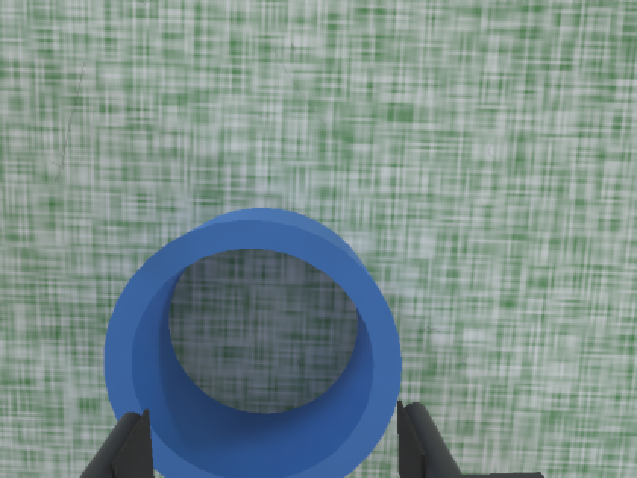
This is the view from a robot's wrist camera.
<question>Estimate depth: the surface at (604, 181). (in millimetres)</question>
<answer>About 210 mm.</answer>
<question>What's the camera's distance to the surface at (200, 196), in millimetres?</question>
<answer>About 206 mm.</answer>
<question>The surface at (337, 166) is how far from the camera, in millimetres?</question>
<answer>About 206 mm.</answer>
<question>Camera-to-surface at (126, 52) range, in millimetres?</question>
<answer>About 198 mm.</answer>
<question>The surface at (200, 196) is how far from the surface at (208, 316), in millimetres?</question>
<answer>About 48 mm.</answer>
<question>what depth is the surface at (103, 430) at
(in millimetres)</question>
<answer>About 217 mm.</answer>
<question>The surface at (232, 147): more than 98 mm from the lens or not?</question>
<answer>Yes.</answer>
